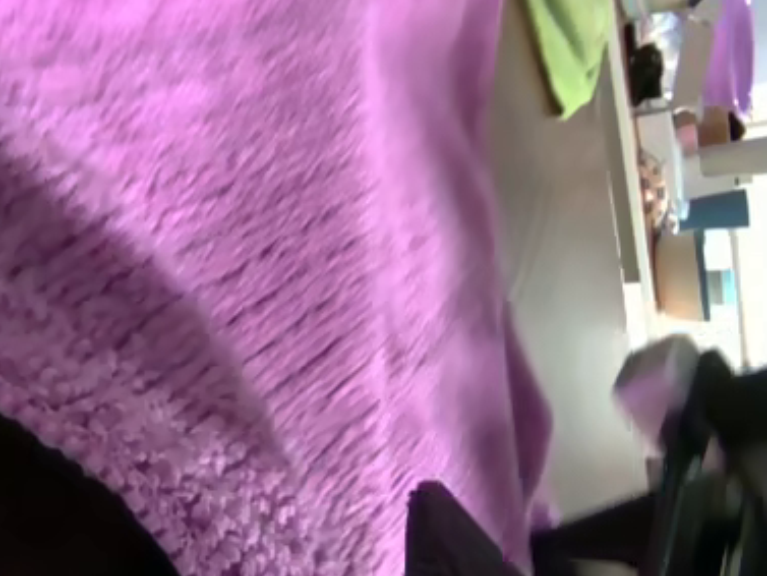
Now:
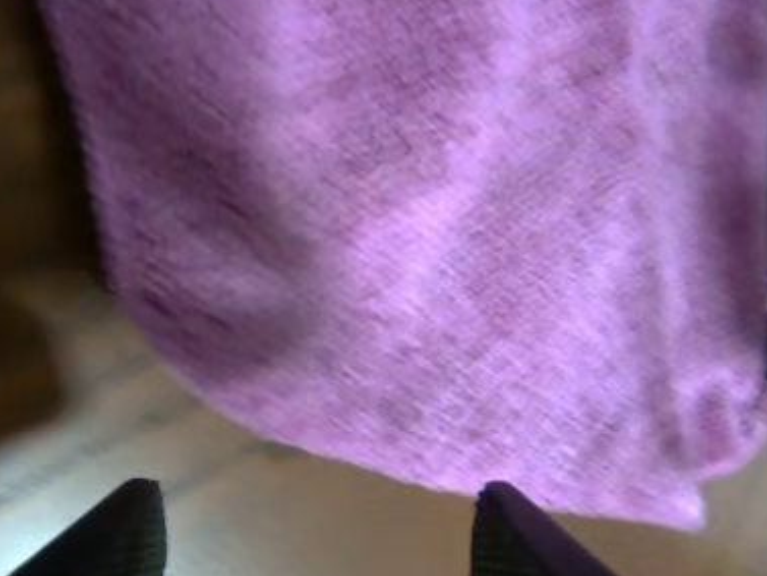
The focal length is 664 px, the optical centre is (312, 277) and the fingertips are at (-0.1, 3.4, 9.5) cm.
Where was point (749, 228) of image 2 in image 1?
[500, 465]
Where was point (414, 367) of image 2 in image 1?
out of view
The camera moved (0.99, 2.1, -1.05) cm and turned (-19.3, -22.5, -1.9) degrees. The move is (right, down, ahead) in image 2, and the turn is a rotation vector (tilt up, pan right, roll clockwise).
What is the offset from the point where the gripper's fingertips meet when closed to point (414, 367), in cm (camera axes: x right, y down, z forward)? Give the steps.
Match in image 1: out of view, so can't triangulate
Depth ≈ 14.4 cm
Right of the camera = (x - centre x) · depth / focal length = (414 - 312) · 14.4 / 664 = 2.2 cm
Down from the camera = (y - centre y) · depth / focal length = (367 - 277) · 14.4 / 664 = 2.0 cm
Offset = (right, down, depth) - fingertips = (2.2, 2.0, 14.4) - (-0.1, 3.4, 9.5) = (2.3, -1.4, 4.9) cm
Between the fingers? no
